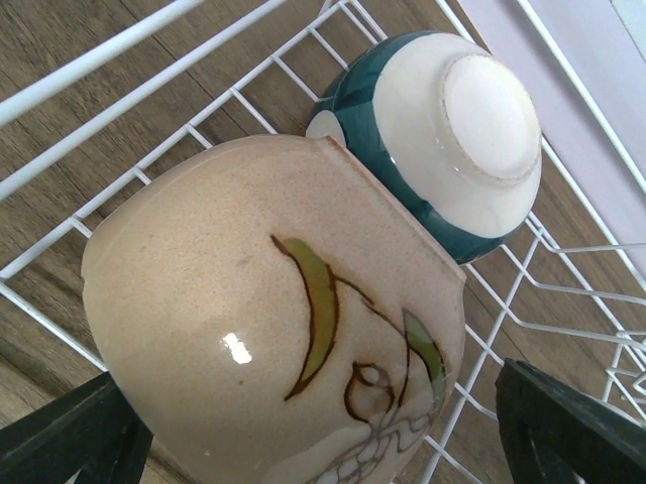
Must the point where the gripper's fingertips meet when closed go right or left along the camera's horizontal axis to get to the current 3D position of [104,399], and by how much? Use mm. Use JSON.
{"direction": "left", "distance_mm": 42}

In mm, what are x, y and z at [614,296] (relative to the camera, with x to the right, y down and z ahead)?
(241, 45, 320)

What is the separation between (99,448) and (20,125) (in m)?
0.133

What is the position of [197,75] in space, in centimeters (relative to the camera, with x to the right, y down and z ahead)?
(-5.9, -7.9, 18.6)

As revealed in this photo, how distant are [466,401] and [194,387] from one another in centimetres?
20.8

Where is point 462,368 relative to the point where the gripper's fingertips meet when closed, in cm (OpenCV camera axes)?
(8.3, 4.1, 14.0)

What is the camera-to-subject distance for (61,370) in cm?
14.1

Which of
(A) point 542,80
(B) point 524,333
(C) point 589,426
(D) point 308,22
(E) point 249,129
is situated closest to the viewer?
(C) point 589,426

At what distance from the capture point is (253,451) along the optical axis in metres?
0.073

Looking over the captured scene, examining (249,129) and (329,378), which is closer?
(329,378)

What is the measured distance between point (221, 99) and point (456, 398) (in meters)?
0.208

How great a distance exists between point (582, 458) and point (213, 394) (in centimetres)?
6.3

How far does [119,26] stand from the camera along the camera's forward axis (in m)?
0.172

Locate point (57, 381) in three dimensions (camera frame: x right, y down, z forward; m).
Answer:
(-0.095, 0.050, 0.140)

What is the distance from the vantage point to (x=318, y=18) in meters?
0.227

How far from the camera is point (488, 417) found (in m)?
0.239

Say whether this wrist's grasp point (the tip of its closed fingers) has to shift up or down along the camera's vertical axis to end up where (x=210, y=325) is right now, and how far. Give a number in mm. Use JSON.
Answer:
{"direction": "up", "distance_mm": 20}

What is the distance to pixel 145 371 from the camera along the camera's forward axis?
71 millimetres

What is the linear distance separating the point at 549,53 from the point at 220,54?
251 millimetres

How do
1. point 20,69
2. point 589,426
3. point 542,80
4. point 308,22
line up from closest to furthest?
point 589,426 < point 20,69 < point 308,22 < point 542,80

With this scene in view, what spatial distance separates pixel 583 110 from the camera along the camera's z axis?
308 millimetres

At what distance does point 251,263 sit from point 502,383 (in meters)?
0.066

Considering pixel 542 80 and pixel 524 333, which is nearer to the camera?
pixel 524 333

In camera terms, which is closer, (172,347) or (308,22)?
(172,347)

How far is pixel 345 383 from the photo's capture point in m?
0.076

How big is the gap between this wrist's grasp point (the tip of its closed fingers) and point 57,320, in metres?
0.110

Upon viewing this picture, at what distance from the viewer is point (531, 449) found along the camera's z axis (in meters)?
0.081
